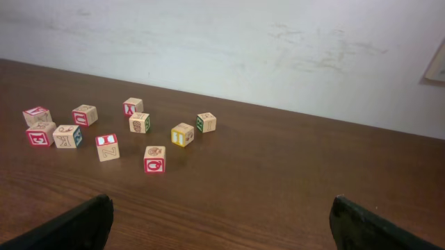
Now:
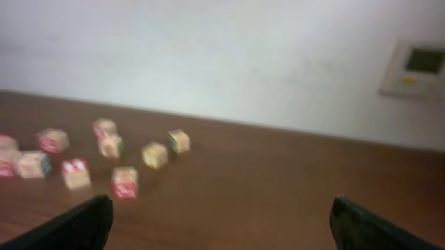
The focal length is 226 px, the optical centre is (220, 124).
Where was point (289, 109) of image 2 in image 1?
[319, 95]
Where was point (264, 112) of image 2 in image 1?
[292, 98]
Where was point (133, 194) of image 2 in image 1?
[161, 170]
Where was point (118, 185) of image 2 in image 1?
[147, 160]
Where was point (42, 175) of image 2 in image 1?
[74, 146]
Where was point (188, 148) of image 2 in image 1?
[214, 129]
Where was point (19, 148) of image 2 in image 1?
[52, 120]
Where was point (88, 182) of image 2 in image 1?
[118, 156]
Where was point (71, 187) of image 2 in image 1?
[102, 159]
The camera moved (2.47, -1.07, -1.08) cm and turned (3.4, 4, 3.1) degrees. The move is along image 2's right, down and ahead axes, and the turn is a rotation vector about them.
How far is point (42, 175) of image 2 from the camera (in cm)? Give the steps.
Match in image 1: (74, 146)
Lens distortion: small
With the camera's turn undone = (74, 146) rotated by (-3.4, -4, -3.1) degrees = (51, 170)
Disparity in x = 51 - 42 = 9 px, too small to triangulate
Estimated depth ≈ 36.7 cm
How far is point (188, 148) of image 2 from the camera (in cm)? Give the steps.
Match in image 1: (214, 129)
Lens distortion: small
With the camera's turn undone = (214, 129) rotated by (-3.4, -4, -3.1) degrees = (199, 143)
Disparity in x = 199 - 188 = 11 px
Pixels from centre = 199 - 220 = -21 px
Depth = (focal length · move right - pixels from centre · move ahead) / disparity = (226 · 2.47 - (-21) · (-1.08)) / 11 = (558.22 - 22.68) / 11 = 535.54 / 11 = 48.7 cm
